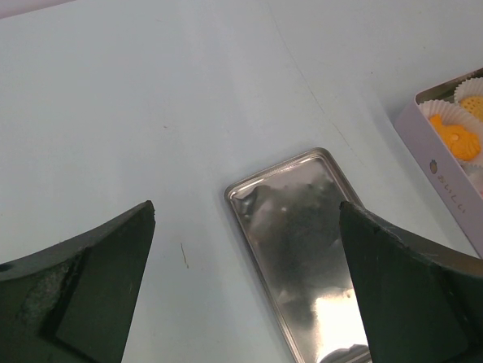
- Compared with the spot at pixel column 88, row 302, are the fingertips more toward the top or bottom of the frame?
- Top.
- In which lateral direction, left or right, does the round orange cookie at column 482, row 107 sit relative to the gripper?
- Right.
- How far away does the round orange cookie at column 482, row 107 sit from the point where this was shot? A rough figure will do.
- About 34 cm.
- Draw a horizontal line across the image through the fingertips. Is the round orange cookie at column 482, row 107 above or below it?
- Above.
